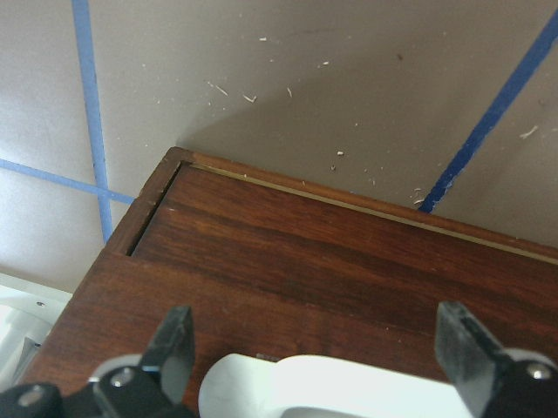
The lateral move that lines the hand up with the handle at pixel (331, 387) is 1 centimeter to the right.
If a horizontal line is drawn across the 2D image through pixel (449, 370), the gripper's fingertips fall above it.
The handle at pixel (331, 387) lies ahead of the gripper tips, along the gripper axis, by 2 centimeters.
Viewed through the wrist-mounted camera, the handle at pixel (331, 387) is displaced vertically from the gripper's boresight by 5 centimeters down.
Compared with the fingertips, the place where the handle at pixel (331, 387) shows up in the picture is lower.
